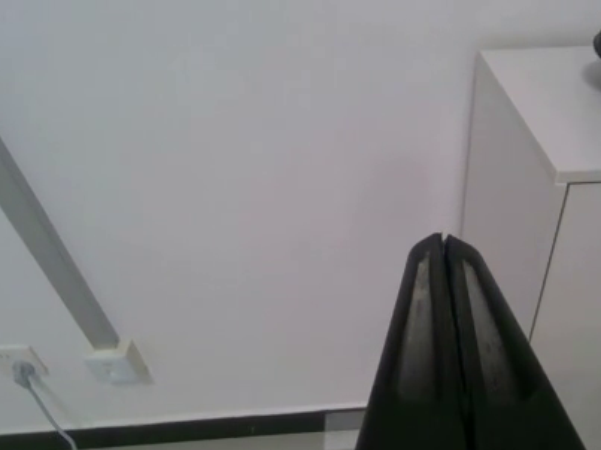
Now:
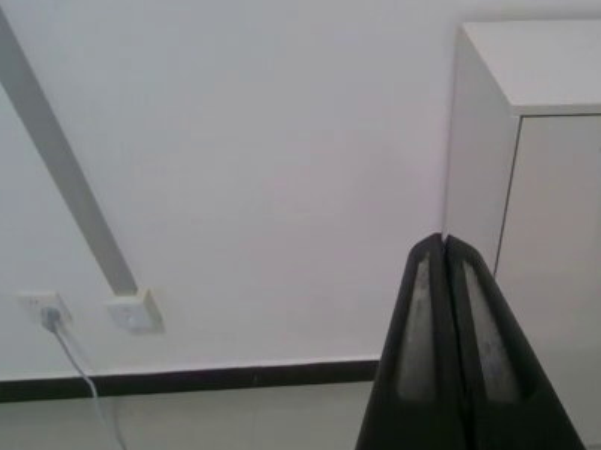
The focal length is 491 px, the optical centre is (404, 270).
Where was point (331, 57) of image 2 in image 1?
[329, 90]
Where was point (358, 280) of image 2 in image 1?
[363, 328]
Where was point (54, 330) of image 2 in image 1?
[28, 385]
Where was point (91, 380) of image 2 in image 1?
[68, 434]
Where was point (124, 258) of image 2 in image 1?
[102, 310]
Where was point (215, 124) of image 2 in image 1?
[197, 166]
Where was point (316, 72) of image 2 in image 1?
[312, 107]
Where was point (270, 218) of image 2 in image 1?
[263, 265]
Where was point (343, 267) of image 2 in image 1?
[346, 315]
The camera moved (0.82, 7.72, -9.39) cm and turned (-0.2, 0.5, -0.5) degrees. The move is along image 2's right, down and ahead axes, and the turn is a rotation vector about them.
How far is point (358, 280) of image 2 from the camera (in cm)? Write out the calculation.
Same point in image 1: (363, 328)
Lens distortion: small
Without the rotation = (363, 328) rotated by (0.2, -0.5, 0.5) degrees = (358, 326)
Parallax in y = 326 − 280 = 46 px
Pixels from centre = 326 − 270 = 56 px
Depth = (focal length × move down − pixels from centre × move ahead) ÷ parallax = (491 × 7.72 − 56 × (-9.39)) ÷ 46 = (3790.52 − (-525.84)) ÷ 46 = 4316.36 ÷ 46 = 93.8 cm
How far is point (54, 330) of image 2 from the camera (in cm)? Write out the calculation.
Same point in image 1: (28, 385)
Lens distortion: small
Without the rotation = (28, 385) rotated by (0.2, -0.5, 0.5) degrees = (20, 381)
Parallax in y = 381 − 330 = 51 px
Pixels from centre = 381 − 270 = 111 px
Depth = (focal length × move down − pixels from centre × move ahead) ÷ parallax = (491 × 7.72 − 111 × (-9.39)) ÷ 51 = (3790.52 − (-1042.29)) ÷ 51 = 4832.81 ÷ 51 = 94.8 cm
